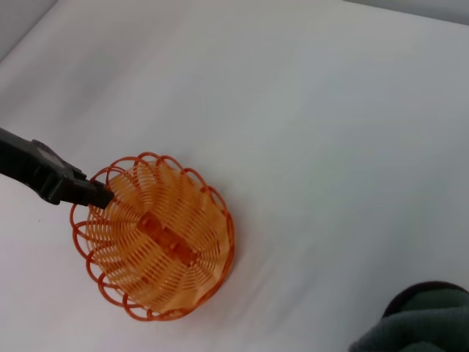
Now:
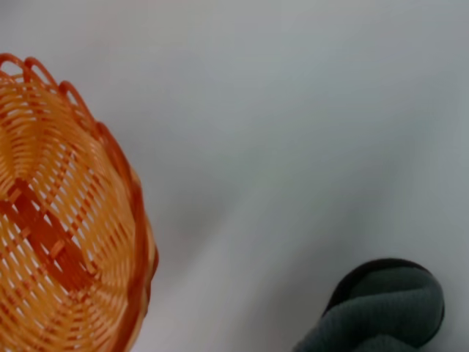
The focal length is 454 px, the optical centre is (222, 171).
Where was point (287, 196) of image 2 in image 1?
[346, 234]
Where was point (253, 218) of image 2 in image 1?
[315, 252]
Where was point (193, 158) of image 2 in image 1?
[263, 198]
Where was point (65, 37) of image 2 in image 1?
[153, 89]
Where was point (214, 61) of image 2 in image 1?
[281, 113]
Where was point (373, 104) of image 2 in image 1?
[425, 154]
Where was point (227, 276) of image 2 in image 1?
[292, 302]
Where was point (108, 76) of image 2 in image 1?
[189, 124]
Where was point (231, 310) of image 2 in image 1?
[296, 333]
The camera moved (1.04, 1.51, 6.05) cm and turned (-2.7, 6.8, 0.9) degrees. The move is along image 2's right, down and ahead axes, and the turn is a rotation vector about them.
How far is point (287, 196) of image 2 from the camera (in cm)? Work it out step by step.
Match in image 1: (346, 234)
Lens distortion: small
Corrected for the turn = (346, 234) rotated by (2.7, -6.8, -0.9) degrees = (290, 210)
Shift in y = 210 - 196 = 14 px
Pixels from centre = 210 - 171 = 39 px
Depth = (focal length × move down - pixels from centre × move ahead) / shift = (454 × 1.51 - 39 × 6.05) / 14 = (685.54 - 235.95) / 14 = 449.59 / 14 = 32.1 cm
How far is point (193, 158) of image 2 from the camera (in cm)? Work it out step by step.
Match in image 1: (263, 198)
Lens distortion: small
Corrected for the turn = (263, 198) rotated by (2.7, -6.8, -0.9) degrees = (209, 176)
Shift in y = 176 - 158 = 18 px
Pixels from centre = 176 - 171 = 5 px
Depth = (focal length × move down - pixels from centre × move ahead) / shift = (454 × 1.51 - 5 × 6.05) / 18 = (685.54 - 30.25) / 18 = 655.29 / 18 = 36.4 cm
